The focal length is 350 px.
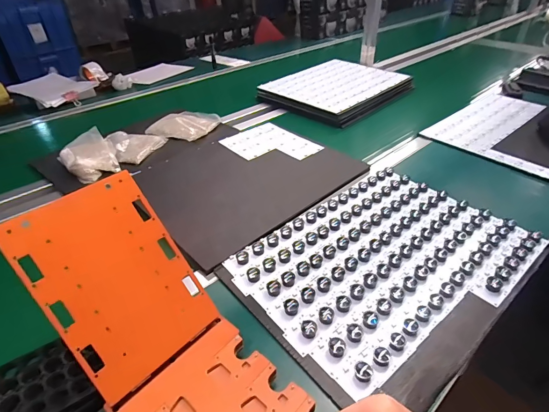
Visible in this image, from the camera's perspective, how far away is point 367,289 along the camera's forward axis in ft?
1.787

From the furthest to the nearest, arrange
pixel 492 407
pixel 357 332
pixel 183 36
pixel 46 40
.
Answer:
pixel 183 36 → pixel 46 40 → pixel 492 407 → pixel 357 332

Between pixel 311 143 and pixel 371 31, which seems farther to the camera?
pixel 371 31

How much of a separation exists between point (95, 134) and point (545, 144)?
119.6 centimetres

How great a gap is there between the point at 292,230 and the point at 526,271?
0.394 m

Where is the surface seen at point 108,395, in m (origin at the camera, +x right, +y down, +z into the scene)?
(-0.183, 0.209, 0.382)

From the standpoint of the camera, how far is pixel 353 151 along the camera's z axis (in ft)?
5.846

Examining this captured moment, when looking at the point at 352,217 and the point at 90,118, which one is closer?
the point at 352,217

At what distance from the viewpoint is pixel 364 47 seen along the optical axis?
4.500ft

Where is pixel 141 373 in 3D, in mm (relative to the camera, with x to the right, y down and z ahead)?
(-157, 197, 407)

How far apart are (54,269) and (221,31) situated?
2.662m

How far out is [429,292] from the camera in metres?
0.538

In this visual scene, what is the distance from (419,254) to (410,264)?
0.032 meters

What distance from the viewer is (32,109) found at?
48.83 inches

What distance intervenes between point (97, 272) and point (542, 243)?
0.715m

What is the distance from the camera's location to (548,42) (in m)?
1.379

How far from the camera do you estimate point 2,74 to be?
208.0cm

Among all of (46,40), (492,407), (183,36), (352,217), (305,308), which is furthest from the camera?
(183,36)

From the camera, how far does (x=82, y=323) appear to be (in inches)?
15.17

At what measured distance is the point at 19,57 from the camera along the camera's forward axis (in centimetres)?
205.2

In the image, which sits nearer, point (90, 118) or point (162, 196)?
point (162, 196)

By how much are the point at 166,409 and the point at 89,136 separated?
2.450ft

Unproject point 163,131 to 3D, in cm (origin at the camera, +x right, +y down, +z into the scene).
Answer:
(-31.6, -21.3, 98.6)
